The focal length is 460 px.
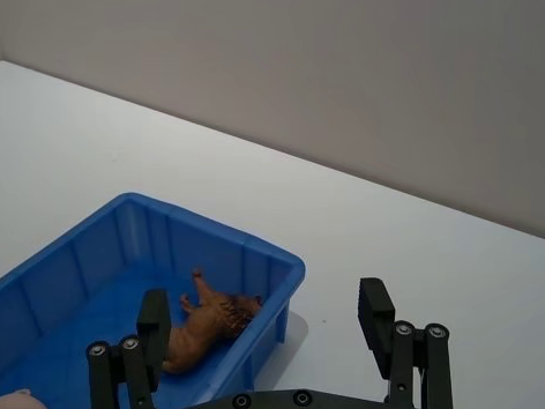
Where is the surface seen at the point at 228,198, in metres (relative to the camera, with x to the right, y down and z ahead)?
(-0.050, -0.007, 0.513)

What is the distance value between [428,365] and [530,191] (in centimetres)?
38.0

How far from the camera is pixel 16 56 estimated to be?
84.5cm

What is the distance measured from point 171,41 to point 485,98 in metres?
0.406

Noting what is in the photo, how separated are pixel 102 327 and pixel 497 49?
1.366 ft

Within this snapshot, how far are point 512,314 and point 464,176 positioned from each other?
155mm

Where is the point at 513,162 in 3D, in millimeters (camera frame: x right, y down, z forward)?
(236, -42, 453)

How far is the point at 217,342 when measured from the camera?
0.350 m

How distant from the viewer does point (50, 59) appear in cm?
78.5

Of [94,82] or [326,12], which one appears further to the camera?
[94,82]

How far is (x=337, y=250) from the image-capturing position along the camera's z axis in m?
0.449

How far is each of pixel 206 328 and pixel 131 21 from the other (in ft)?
1.609

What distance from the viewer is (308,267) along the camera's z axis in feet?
1.410

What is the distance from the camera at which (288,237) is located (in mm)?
462

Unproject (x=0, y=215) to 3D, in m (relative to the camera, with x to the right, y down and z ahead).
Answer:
(-0.297, 0.012, 0.482)

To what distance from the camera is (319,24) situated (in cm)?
48.8

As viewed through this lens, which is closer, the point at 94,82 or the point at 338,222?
the point at 338,222

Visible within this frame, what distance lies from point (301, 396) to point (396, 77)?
16.42 inches

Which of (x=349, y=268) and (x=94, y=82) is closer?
(x=349, y=268)

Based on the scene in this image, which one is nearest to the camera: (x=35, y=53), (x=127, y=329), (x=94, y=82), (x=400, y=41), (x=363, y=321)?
(x=363, y=321)

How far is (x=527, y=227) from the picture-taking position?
1.574 ft

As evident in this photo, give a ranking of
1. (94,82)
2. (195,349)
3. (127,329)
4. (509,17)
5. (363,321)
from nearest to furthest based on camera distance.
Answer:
(363,321) < (195,349) < (127,329) < (509,17) < (94,82)

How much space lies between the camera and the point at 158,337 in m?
0.155
